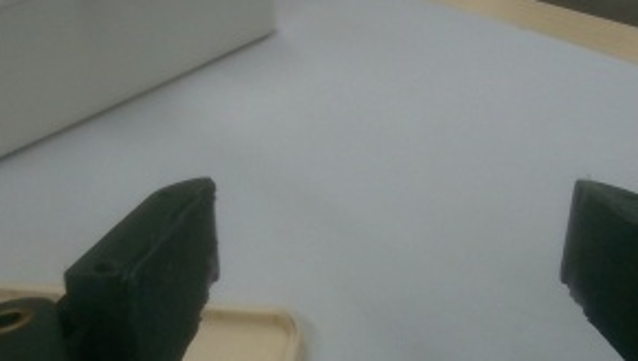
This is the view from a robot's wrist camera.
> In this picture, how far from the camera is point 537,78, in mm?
322
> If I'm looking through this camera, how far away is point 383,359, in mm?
194
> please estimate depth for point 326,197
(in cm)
26.6
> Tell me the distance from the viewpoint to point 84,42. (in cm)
32.0
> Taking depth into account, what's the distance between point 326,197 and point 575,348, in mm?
140
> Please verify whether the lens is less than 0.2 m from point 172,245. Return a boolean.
True
